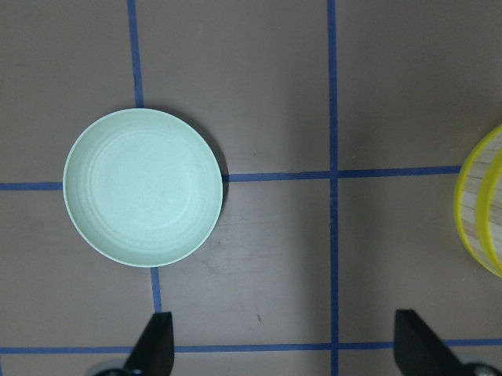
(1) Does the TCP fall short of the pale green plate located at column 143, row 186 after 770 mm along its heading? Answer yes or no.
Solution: No
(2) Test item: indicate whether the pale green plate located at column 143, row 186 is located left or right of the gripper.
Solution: Left, I think.
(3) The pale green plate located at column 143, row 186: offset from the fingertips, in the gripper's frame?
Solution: It's 155 mm left, 28 mm up and 317 mm forward.
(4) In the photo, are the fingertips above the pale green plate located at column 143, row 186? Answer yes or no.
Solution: No.
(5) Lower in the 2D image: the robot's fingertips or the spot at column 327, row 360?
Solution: In the 2D image, the spot at column 327, row 360 appears lower than the robot's fingertips.
